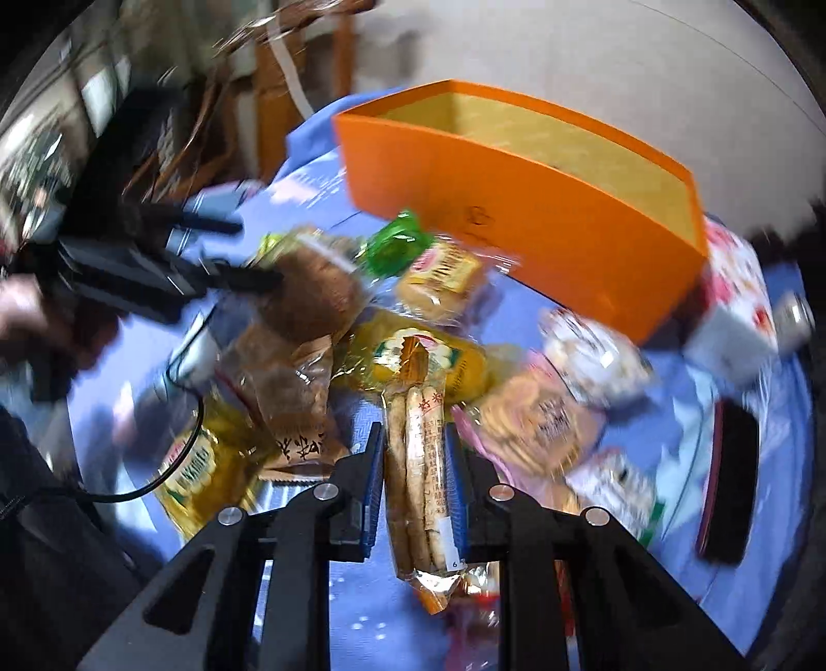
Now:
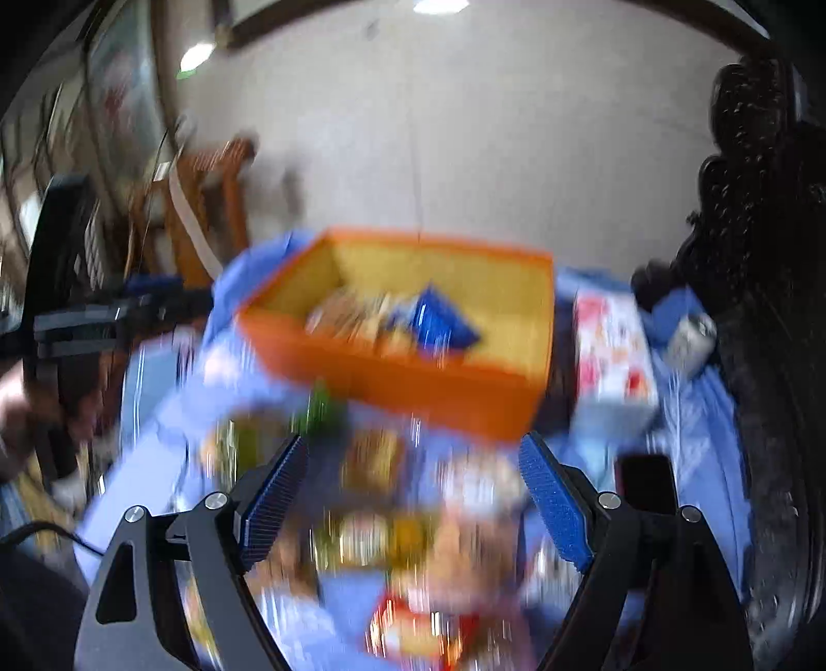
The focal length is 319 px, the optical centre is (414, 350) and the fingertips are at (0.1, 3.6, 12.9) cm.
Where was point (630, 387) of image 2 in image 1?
[757, 320]
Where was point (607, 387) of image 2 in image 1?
[737, 310]
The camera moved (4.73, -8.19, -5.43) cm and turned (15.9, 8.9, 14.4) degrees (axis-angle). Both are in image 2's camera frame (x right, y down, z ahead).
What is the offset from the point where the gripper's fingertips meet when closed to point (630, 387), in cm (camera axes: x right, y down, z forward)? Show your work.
In image 1: (757, 320)
Lens distortion: too large to triangulate
Depth: about 25.5 cm
Right of the camera: about 20.8 cm
Down from the camera: about 3.6 cm
From the fingertips = (right, down, depth) - fingertips = (20.8, 3.6, 25.5) - (0.1, 3.6, 12.9) = (20.7, 0.0, 12.6) cm
If I closed now, would that point be between the fingertips? no
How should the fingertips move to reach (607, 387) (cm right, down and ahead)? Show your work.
In image 1: (737, 310)
Lens distortion: too large to triangulate
Depth: about 26.2 cm
Right of the camera: about 18.4 cm
Down from the camera: about 3.5 cm
From the fingertips = (right, down, depth) - fingertips = (18.4, 3.5, 26.2) - (0.1, 3.6, 12.9) = (18.3, -0.1, 13.3) cm
If I closed now, would that point be between the fingertips? no
